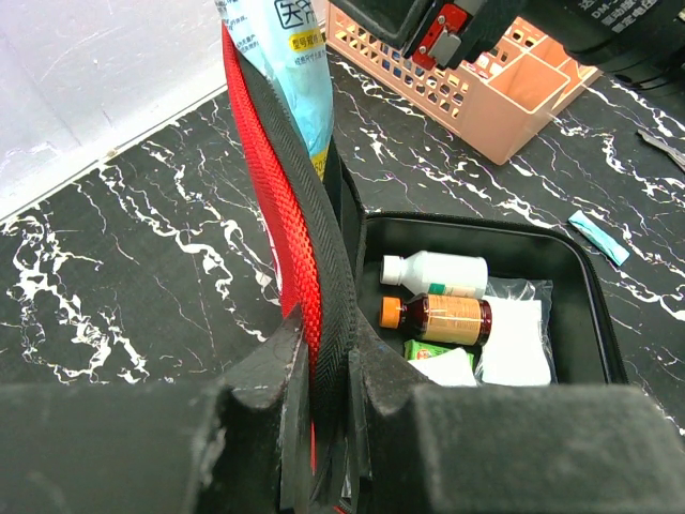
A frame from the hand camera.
### Can you tell me whether the spot at pixel (195, 351) or the spot at pixel (346, 397) is closer to the camera? Reply in plain English.
Going with the spot at pixel (346, 397).

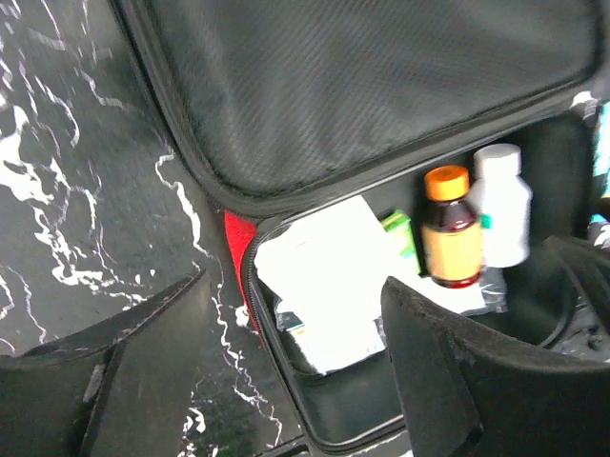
### Can you tell me whether the spot at pixel (47, 158) or the spot at pixel (360, 80) is closer to the camera? Reply in plain English.
Going with the spot at pixel (360, 80).

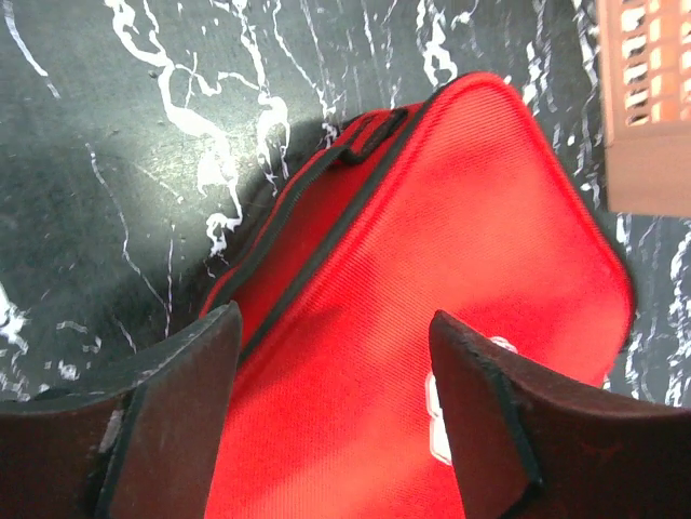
### Can you tell me whether the spot at pixel (275, 280) or the spot at pixel (126, 97) is closer to the camera? Reply in plain English.
Going with the spot at pixel (275, 280).

